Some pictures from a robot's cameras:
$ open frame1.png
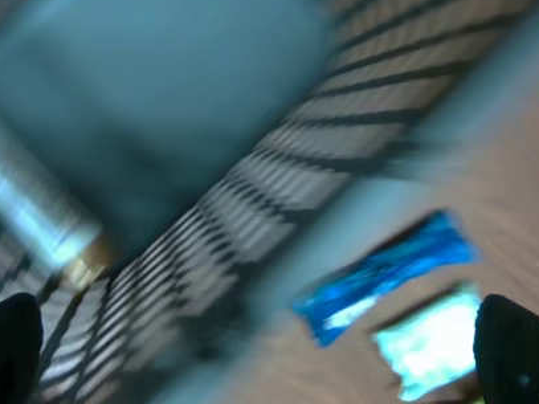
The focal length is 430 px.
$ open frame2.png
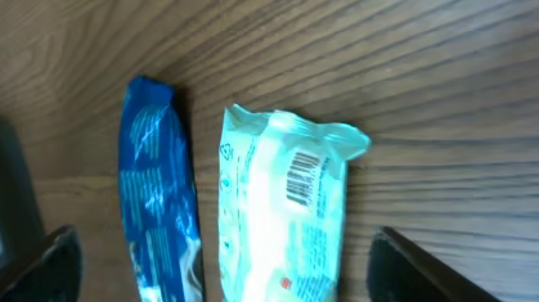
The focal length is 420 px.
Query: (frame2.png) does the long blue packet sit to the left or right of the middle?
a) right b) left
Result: b
